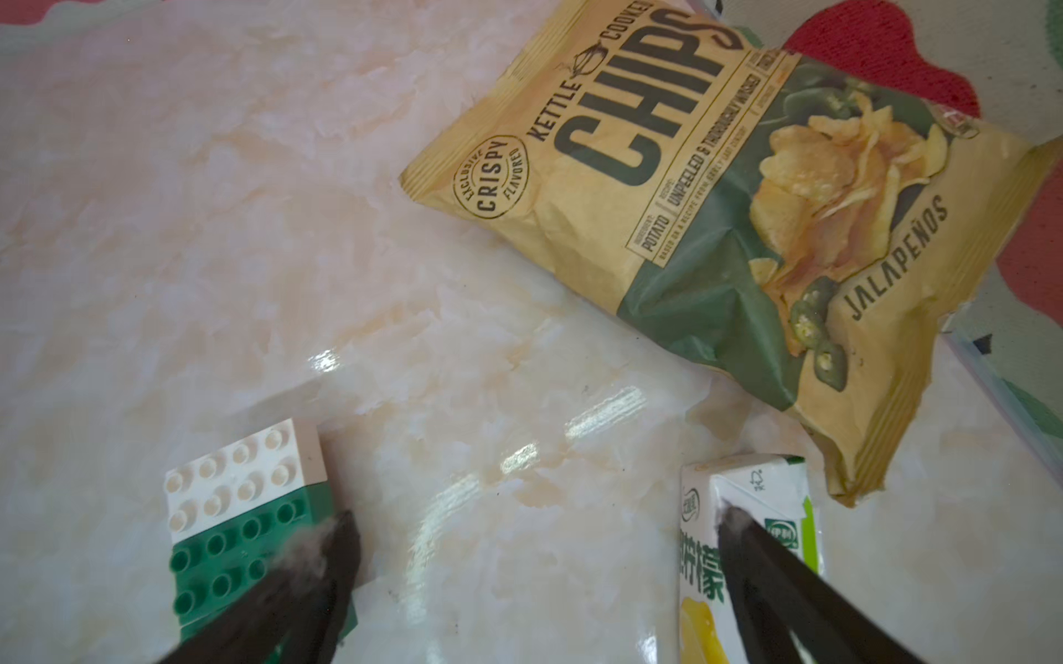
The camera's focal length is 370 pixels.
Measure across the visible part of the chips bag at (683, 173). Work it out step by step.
Real size ≈ 26.7 cm
Edge pixels: (503, 75), (948, 317)
Size in pixels = sqrt((948 - 503)^2 + (317 - 75)^2) = 507 px
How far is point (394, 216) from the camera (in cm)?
26.1
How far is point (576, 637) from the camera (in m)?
0.19
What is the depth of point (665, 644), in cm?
18.5
